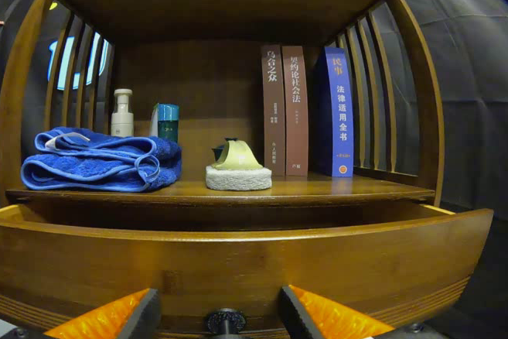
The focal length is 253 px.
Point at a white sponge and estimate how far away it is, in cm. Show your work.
Pixel: (238, 169)
Endpoints: (208, 164), (261, 164)
Apparent span = 261 − 208 = 53 px
Real span ≈ 6.1 cm
Distance = focal length × real span / apparent span = 253 × 6.1 / 53 = 29.1 cm
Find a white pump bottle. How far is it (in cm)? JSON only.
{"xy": [122, 115], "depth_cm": 44.8}
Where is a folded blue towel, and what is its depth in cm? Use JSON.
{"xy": [102, 161], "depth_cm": 25.7}
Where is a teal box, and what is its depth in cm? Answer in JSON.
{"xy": [166, 122], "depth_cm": 44.9}
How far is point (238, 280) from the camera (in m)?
0.140
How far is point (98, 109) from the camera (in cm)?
50.9
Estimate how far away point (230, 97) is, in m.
0.560
